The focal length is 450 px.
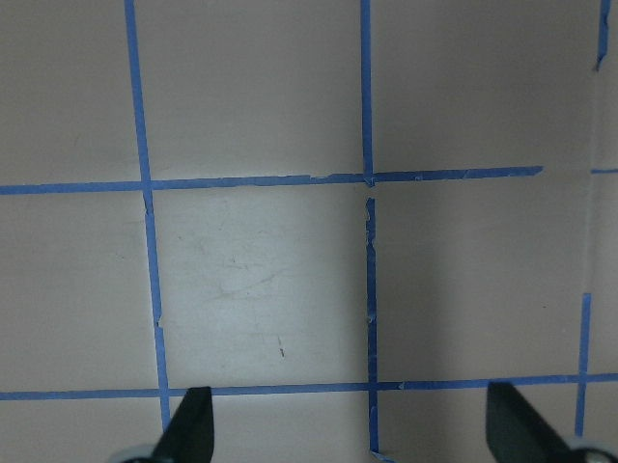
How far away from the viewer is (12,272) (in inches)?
19.49

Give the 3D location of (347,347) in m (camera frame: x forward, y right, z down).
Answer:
(0.508, 0.039, 0.133)

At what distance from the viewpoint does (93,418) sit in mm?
522

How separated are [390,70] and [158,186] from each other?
0.273m

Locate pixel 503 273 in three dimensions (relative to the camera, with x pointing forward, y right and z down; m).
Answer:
(0.495, 0.211, 0.047)

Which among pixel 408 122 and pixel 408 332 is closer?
pixel 408 122

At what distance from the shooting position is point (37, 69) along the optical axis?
1.513 feet

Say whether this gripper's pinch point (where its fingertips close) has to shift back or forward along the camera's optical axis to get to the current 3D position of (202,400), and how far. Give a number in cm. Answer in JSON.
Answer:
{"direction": "back", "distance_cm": 2.6}

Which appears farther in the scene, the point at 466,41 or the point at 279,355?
the point at 279,355

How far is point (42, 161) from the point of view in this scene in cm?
47.6

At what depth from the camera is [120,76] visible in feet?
1.517

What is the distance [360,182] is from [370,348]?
18.9 cm

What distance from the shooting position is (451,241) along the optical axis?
1.605ft

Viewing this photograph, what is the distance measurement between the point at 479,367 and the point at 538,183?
0.708 ft

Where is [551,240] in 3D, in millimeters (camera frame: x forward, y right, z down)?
(489, 262, 11)

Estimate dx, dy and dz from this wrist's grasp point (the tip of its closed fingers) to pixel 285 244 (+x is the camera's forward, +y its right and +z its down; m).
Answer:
(0.329, -0.042, -0.043)

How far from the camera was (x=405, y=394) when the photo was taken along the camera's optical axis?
1.696 feet

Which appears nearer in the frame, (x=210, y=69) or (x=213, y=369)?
(x=210, y=69)

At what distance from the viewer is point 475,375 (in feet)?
1.685

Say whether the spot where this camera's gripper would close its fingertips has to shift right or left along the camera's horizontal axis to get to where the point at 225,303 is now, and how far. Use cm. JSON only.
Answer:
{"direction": "left", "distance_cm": 11.0}

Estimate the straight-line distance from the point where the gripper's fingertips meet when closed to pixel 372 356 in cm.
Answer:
36.4

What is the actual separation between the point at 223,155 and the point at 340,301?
20.4 centimetres

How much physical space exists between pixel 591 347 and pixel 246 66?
0.494 m

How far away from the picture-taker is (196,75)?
0.462 meters

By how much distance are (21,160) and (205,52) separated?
22.9 centimetres
